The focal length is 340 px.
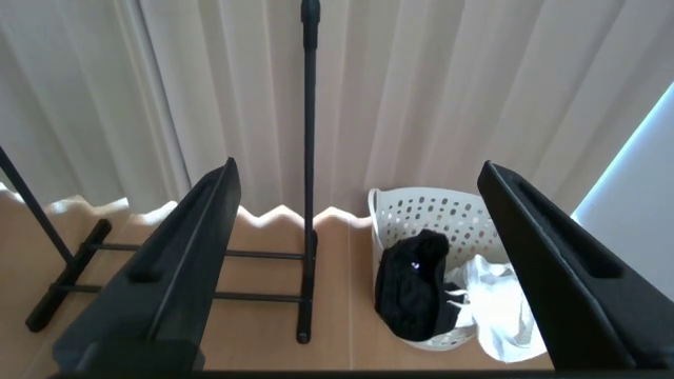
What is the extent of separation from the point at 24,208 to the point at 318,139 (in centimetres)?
116.6

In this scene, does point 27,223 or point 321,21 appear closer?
point 321,21

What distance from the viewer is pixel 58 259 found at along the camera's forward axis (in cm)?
111.6

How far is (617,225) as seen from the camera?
109.8 cm

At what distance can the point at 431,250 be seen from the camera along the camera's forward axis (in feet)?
2.511

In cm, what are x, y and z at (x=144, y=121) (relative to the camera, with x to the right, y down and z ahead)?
(-59.6, -21.7, 105.4)

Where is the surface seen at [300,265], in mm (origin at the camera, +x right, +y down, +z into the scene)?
(-121, 257, 1172)

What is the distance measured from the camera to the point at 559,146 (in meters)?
1.101

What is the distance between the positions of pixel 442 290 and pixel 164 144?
882 mm

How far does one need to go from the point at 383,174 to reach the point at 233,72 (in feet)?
1.929

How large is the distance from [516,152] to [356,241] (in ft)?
2.059

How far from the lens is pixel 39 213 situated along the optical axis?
924 mm

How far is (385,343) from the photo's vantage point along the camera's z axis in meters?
0.985

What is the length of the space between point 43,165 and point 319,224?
0.996 m

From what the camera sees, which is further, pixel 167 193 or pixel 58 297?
pixel 167 193

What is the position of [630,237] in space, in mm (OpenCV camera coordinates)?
(918, 145, 1052)

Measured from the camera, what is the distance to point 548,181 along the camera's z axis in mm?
1204

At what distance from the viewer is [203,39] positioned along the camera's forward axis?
883 millimetres

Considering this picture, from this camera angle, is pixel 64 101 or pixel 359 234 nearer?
pixel 64 101

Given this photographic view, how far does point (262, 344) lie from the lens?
3.140 ft

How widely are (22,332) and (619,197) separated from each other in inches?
72.33
